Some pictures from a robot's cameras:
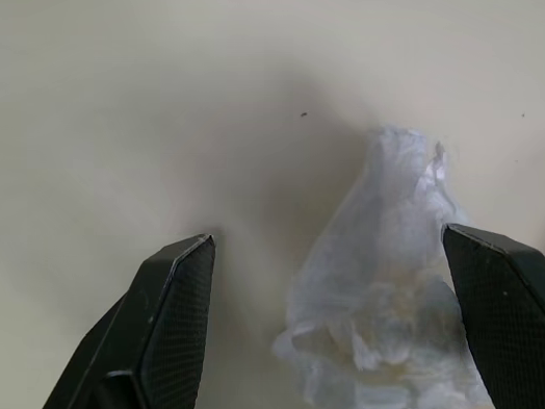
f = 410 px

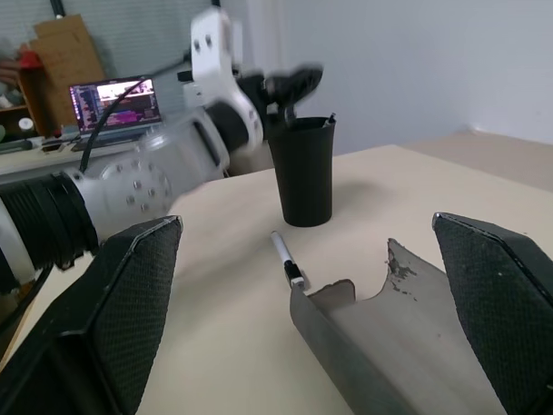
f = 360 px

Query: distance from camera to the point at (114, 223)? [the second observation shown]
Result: Roughly 9.5 inches.
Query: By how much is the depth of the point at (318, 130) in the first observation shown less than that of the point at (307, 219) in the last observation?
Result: 11.1 inches.
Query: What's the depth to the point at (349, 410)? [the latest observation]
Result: Roughly 8.1 inches.
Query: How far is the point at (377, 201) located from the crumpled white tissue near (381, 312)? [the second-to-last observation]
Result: Roughly 1.2 inches.
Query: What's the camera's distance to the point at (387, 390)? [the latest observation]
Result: Roughly 6.8 inches.
